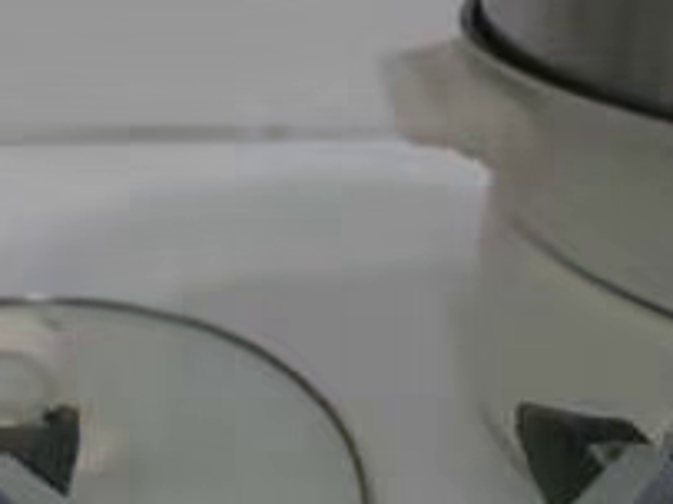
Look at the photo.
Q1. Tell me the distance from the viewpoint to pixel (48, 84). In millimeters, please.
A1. 682 mm.

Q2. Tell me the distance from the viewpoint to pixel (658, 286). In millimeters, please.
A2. 310 mm.

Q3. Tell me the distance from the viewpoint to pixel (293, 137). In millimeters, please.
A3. 710 mm.

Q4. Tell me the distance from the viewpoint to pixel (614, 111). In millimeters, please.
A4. 294 mm.

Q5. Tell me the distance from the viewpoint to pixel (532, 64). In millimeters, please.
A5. 326 mm.

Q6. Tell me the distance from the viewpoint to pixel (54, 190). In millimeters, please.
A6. 625 mm.

